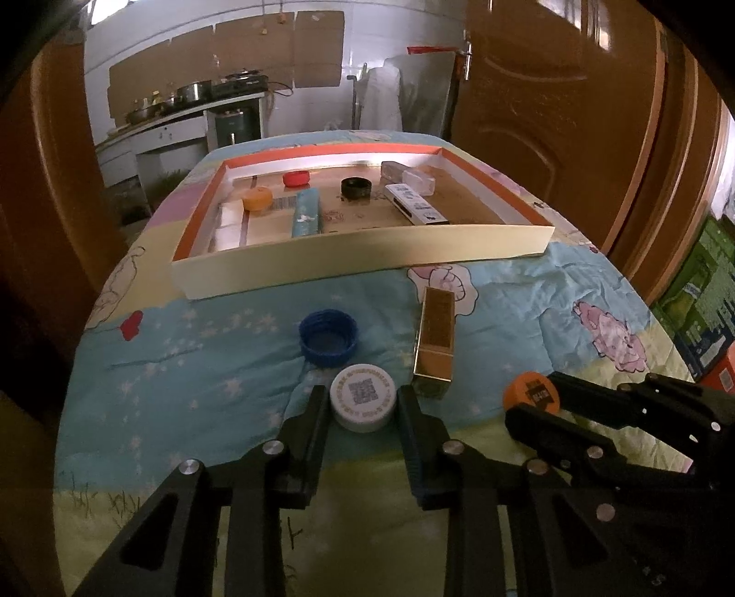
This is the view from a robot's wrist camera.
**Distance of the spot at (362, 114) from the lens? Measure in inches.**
The spot at (362, 114) sits about 47.5in away.

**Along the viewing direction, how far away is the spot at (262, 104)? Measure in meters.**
I'd say 1.107m.

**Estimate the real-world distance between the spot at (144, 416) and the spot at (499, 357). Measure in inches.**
Just about 7.7in.

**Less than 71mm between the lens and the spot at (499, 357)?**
nope

